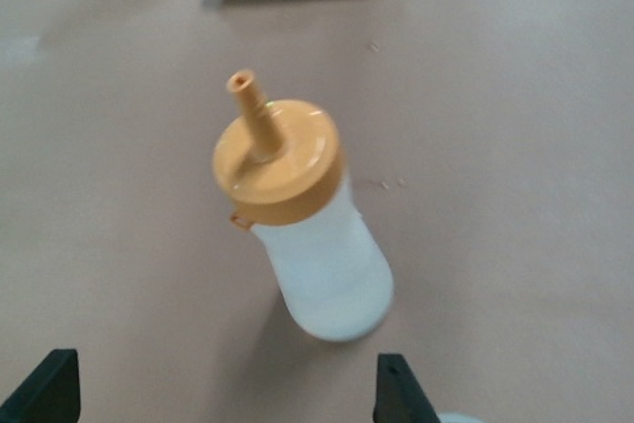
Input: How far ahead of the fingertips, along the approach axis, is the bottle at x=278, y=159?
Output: 4.4 cm
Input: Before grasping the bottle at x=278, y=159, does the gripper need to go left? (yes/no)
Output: no
